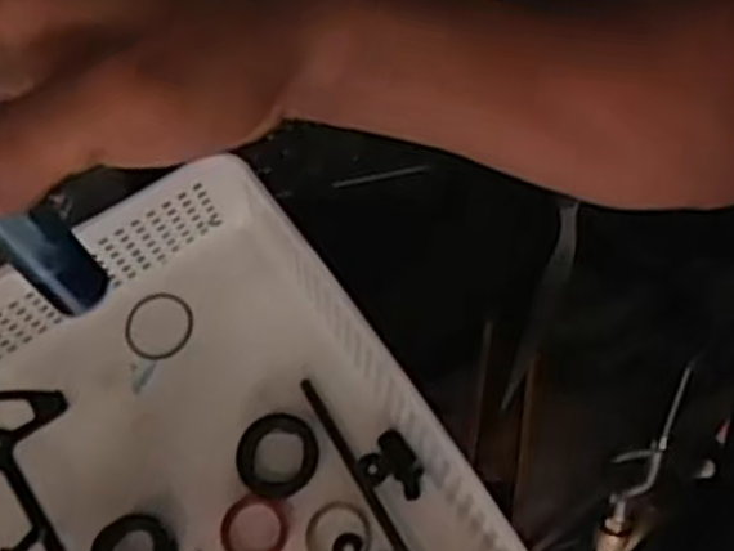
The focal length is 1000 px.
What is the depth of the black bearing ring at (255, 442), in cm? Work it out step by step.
Edges: (278, 411), (278, 500)
Physical size: about 4.9 cm
Apparent size = 500 - 411 = 89 px
Depth = focal length * physical size / apparent size = 1000 * 4.9 / 89 = 55.1 cm
